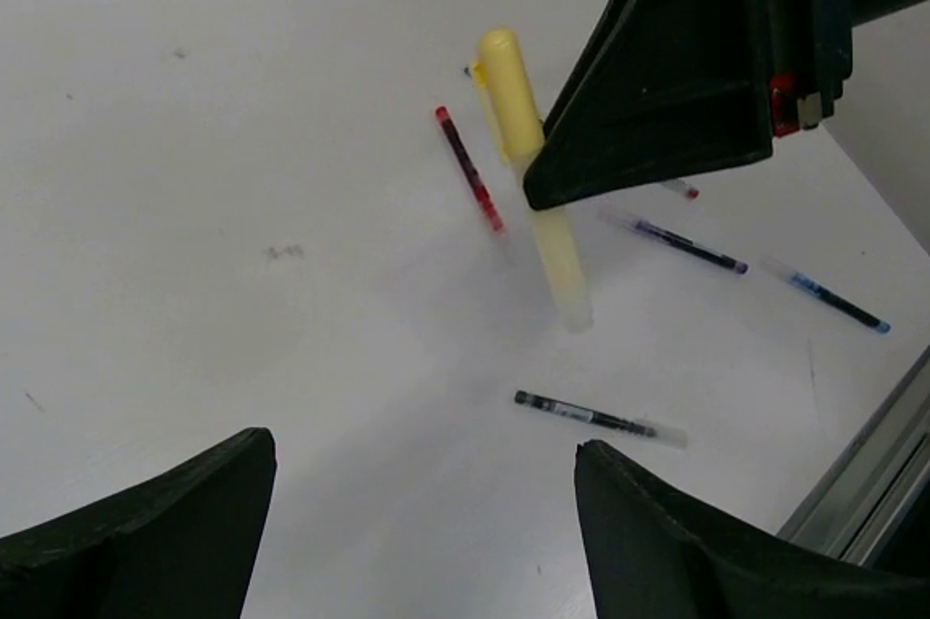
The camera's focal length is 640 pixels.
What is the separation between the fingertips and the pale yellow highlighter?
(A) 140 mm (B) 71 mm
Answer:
A
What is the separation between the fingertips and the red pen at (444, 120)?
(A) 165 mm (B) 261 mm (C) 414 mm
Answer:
C
